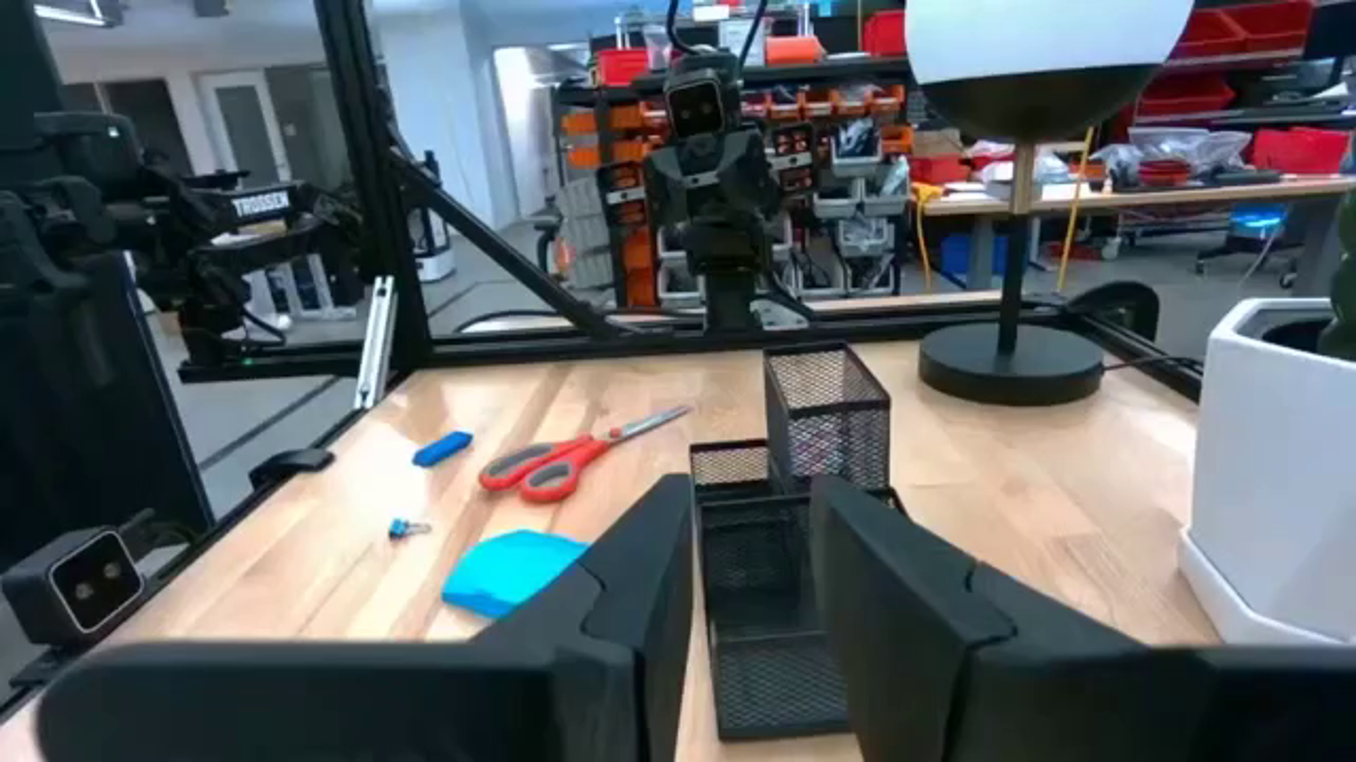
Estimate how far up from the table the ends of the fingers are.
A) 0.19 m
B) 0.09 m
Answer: A
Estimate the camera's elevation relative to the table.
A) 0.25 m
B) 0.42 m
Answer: A
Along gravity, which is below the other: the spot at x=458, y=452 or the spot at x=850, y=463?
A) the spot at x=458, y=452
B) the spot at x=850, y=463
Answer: A
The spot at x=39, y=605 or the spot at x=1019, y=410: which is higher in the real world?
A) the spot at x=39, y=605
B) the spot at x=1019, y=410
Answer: A
